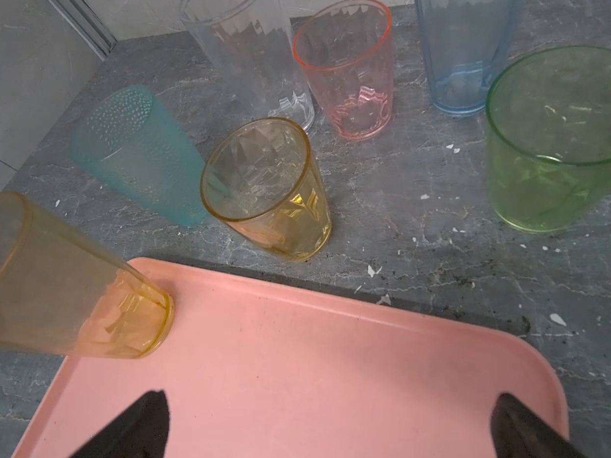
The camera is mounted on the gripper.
If the arm reached for the image centre instead of the teal tumbler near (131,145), which way would it need to shift to reach the teal tumbler, left or right? Answer: left
Moving sideways at a steady speed, the teal tumbler would exit the picture quickest by heading which way, left or right? Answer: left
